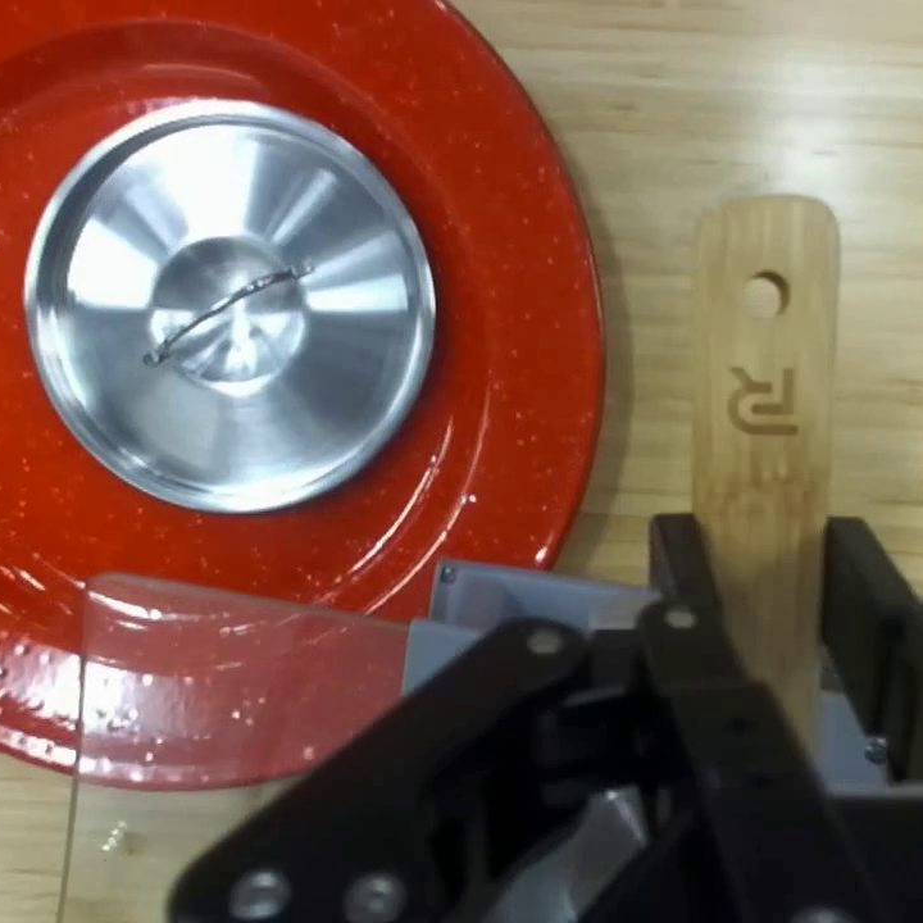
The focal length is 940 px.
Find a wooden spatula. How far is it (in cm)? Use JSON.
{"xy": [767, 248], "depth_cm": 15.4}
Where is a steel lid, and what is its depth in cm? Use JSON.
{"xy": [224, 251], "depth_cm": 28.1}
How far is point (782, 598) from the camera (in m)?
0.162
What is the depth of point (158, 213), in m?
0.280
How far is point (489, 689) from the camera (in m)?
0.110
